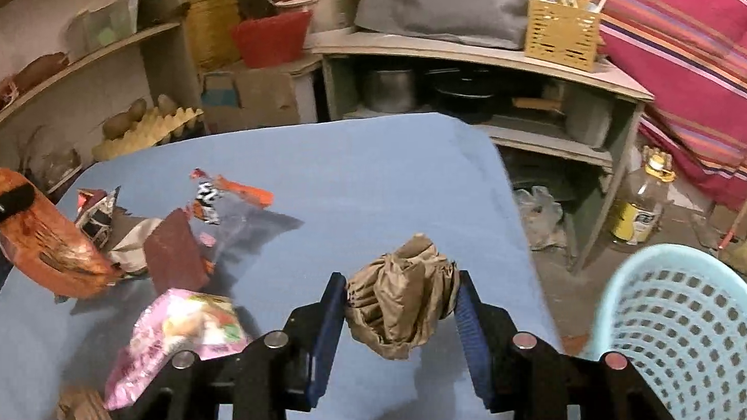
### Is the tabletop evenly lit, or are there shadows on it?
There are shadows on it

### the crumpled brown paper ball seen at [401, 302], width
Roughly 4.8 cm.

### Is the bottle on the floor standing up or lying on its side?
Standing up

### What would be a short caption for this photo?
Gripper holding crumpled paper above a littered table

